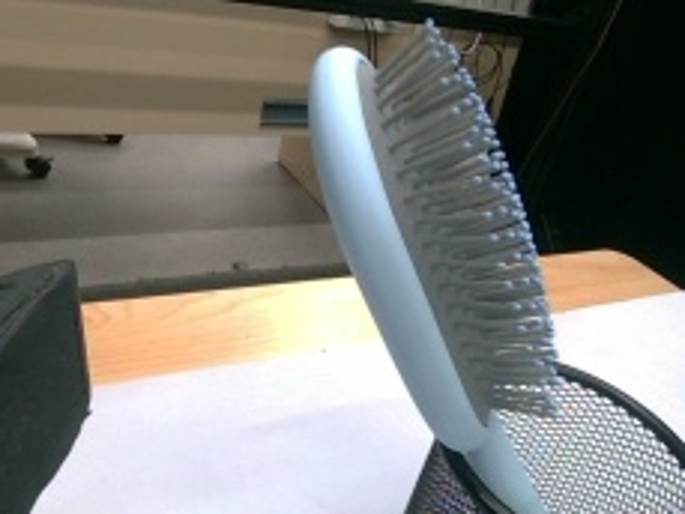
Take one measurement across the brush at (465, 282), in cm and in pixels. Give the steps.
Real size ≈ 4.0 cm
Opposite edges: (376, 312), (538, 259)
Size in the image = √((538 − 376)² + (312 − 259)²) = 170 px
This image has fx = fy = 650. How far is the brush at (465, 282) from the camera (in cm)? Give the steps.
Depth = focal length × real size / size in the image = 650 × 4.0 / 170 = 15.3 cm
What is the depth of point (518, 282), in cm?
15.2
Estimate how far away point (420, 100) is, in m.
0.145
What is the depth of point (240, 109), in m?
1.462
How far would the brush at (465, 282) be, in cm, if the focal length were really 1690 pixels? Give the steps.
Depth = focal length × real size / size in the image = 1690 × 4.0 / 170 = 39.8 cm
